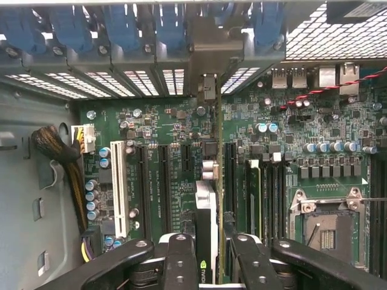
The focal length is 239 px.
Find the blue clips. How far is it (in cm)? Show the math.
Pixel: (120, 26)
Opposite edges: (107, 31), (135, 24)
Size in the image = √((135 - 107)² + (31 - 24)²) = 29 px
Physical size ≈ 1.2 cm
Distance from the camera = focal length · physical size / size in the image = 239 · 1.2 / 29 = 9.9 cm
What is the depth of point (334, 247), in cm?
23.3
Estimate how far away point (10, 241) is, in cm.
13.5
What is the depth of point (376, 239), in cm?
23.4
